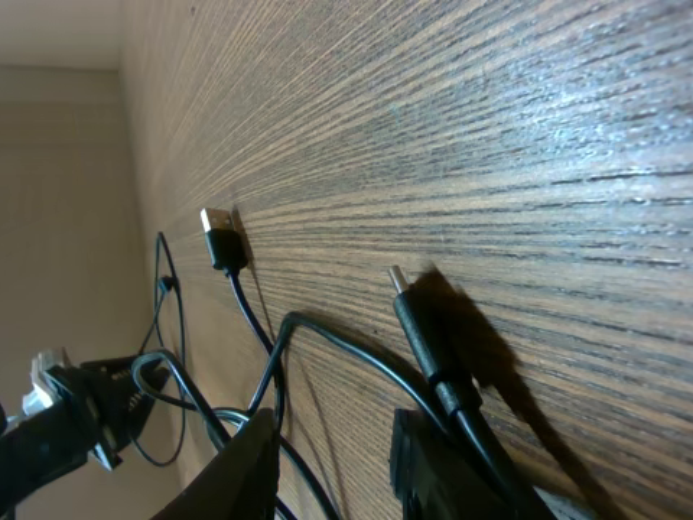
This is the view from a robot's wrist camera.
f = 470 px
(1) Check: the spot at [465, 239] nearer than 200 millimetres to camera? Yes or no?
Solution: yes
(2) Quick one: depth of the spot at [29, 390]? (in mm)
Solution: 649
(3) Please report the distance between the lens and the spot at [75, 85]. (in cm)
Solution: 67.0
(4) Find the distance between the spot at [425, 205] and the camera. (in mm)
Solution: 84
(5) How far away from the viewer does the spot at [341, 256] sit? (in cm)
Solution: 11.6
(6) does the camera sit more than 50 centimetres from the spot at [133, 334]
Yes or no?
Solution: yes
